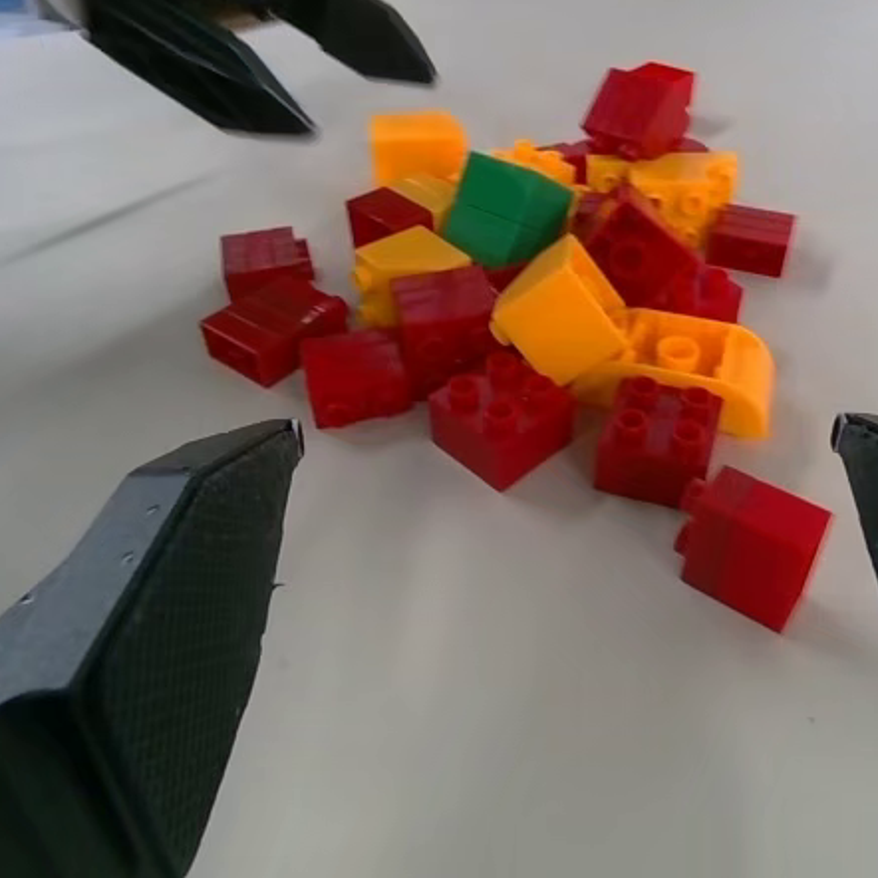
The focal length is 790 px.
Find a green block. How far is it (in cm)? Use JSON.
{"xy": [499, 187], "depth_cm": 28.8}
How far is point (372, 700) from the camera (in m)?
0.183
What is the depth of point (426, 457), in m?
0.246
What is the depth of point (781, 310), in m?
0.308
